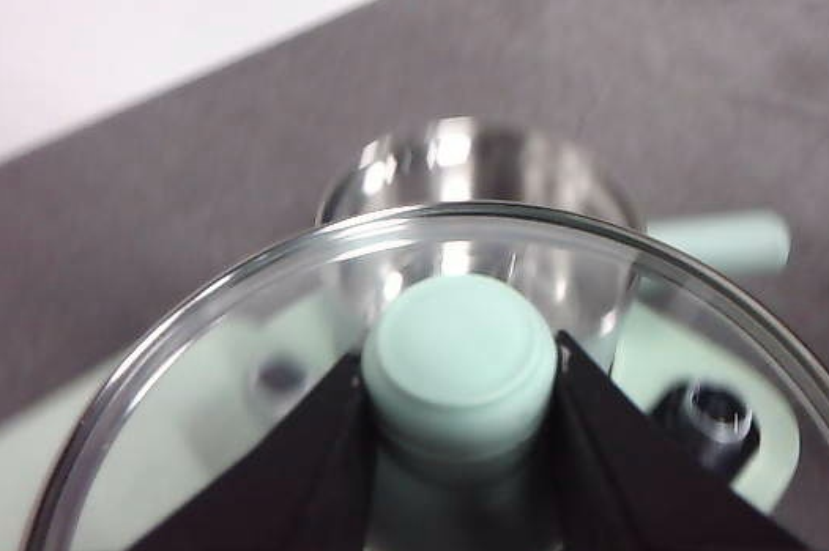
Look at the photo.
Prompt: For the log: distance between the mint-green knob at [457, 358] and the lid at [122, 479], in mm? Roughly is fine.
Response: 84

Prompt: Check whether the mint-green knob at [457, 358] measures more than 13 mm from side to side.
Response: Yep.

